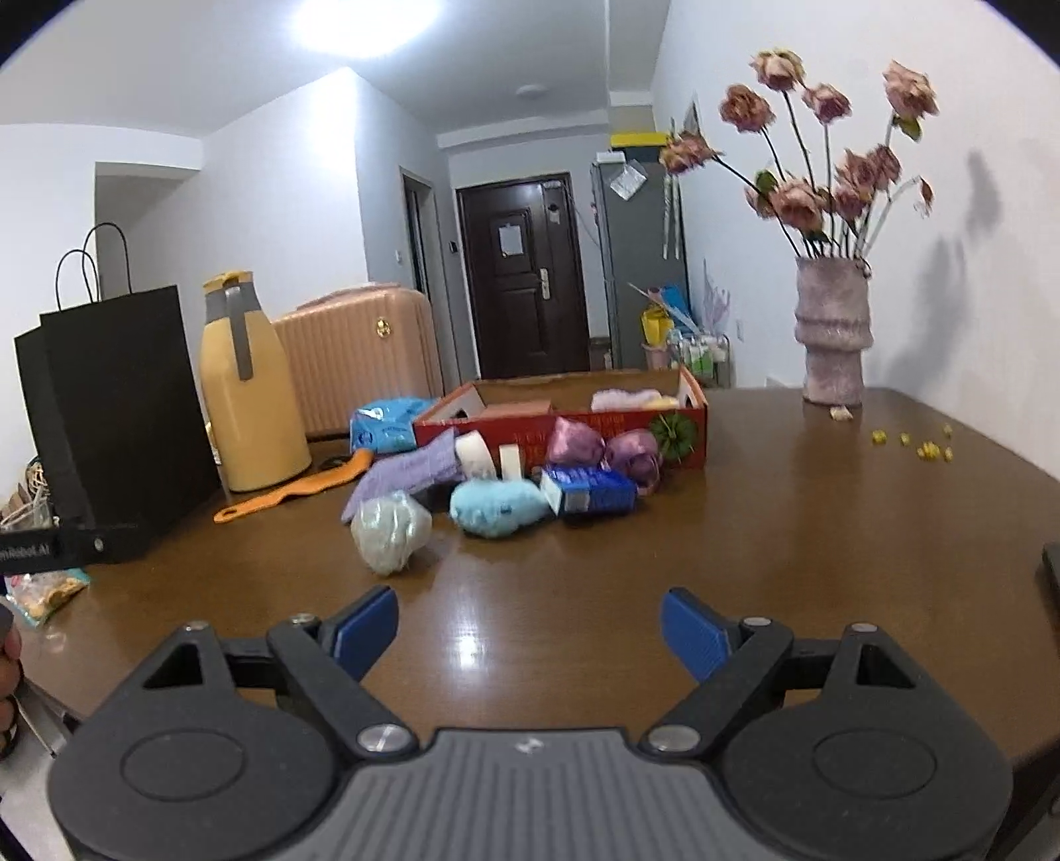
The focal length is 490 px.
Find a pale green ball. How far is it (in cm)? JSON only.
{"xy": [389, 530], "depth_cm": 37.5}
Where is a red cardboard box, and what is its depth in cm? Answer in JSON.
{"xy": [508, 428], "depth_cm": 52.9}
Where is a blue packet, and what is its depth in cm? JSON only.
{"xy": [589, 493], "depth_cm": 41.9}
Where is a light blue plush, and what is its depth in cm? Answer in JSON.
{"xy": [497, 506], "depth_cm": 41.2}
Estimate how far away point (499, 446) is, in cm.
53.7
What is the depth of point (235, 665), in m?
0.079
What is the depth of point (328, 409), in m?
0.804
